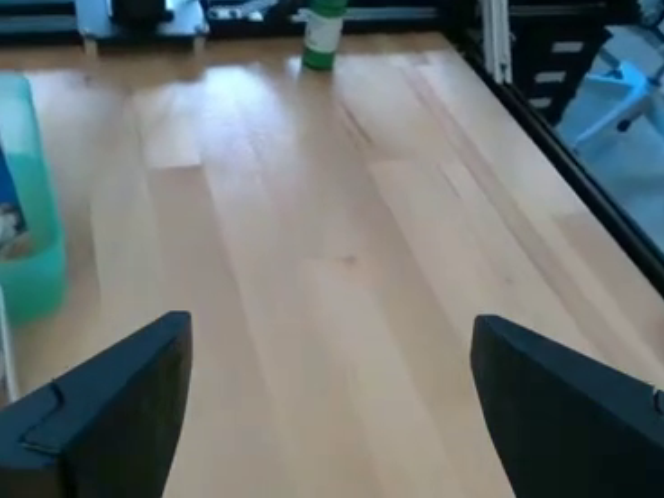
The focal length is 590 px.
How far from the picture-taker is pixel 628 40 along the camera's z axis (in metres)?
2.284

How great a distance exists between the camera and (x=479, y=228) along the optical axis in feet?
1.629

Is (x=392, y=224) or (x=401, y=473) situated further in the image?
(x=392, y=224)

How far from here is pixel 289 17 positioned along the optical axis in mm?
621

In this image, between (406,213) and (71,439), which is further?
(406,213)

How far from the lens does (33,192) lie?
0.369m

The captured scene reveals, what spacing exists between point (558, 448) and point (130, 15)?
584 millimetres

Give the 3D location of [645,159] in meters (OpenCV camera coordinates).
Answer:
(1.063, -0.307, 2.090)

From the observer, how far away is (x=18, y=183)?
36.8cm

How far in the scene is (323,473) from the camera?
0.336 meters

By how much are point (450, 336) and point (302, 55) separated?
13.51 inches

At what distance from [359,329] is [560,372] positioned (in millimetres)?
325

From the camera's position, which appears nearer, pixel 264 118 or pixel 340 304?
pixel 340 304

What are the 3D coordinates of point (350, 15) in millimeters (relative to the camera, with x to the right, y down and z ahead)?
(20, -266, 664)

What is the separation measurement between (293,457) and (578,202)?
1.169 ft

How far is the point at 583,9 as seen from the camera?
0.764 meters

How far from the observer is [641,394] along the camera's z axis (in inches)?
3.04

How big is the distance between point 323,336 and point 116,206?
0.613 ft

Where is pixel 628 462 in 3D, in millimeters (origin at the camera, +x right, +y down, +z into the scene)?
(33, 24, 69)

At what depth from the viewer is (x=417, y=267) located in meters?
0.454

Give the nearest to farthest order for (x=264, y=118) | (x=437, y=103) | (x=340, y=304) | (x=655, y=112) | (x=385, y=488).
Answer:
(x=385, y=488) < (x=340, y=304) < (x=264, y=118) < (x=437, y=103) < (x=655, y=112)

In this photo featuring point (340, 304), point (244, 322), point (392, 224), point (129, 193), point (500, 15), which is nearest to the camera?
point (244, 322)

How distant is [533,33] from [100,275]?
61.9 centimetres
